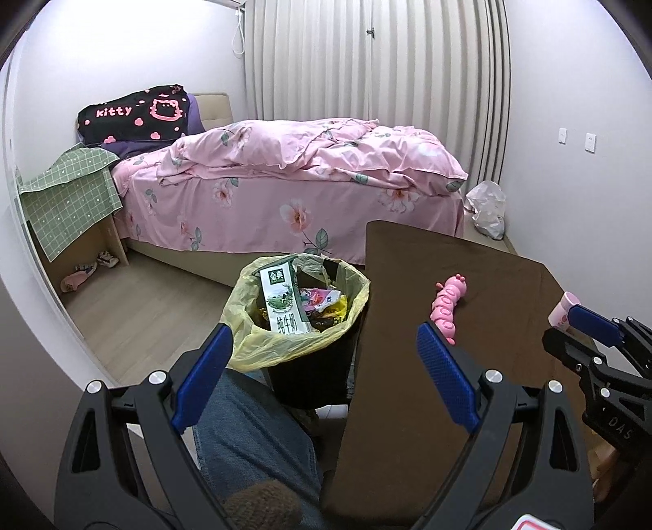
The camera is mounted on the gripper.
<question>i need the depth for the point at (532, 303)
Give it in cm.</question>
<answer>37.9 centimetres, roughly.</answer>
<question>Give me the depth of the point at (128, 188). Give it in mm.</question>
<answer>That's 1055 millimetres.</answer>
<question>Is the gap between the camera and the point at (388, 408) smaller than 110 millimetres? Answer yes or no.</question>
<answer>No</answer>
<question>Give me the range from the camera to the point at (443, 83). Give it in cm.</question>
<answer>It's about 164.6 centimetres away.</answer>
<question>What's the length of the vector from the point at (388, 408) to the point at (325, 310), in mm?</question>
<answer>About 215 millimetres, straight-line.</answer>
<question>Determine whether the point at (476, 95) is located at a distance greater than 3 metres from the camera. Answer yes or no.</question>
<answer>No</answer>
